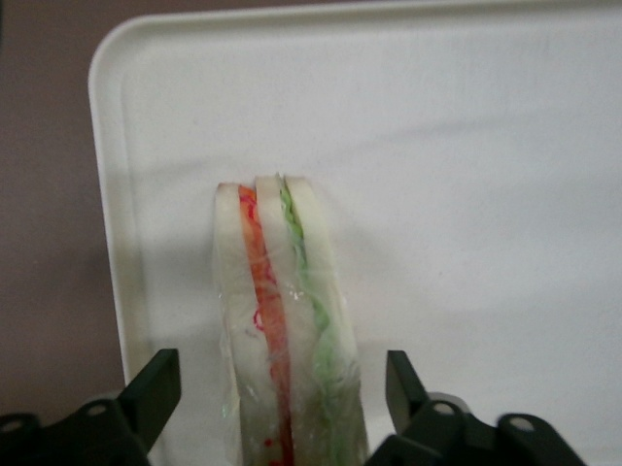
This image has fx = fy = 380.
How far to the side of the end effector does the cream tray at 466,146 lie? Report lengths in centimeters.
Right by 9.4 cm
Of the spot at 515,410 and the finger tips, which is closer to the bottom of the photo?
The spot at 515,410
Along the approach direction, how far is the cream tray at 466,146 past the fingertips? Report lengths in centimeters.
Approximately 5.3 cm
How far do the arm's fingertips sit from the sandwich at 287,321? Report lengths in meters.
Approximately 0.023 m
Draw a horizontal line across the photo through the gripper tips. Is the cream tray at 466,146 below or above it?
Above
